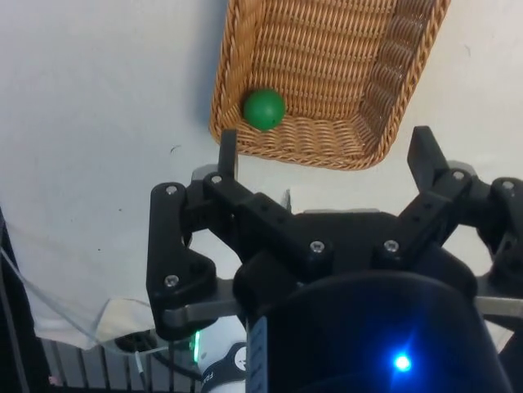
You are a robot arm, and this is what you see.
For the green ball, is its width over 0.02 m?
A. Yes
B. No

A. Yes

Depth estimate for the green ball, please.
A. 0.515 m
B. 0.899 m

A. 0.515 m

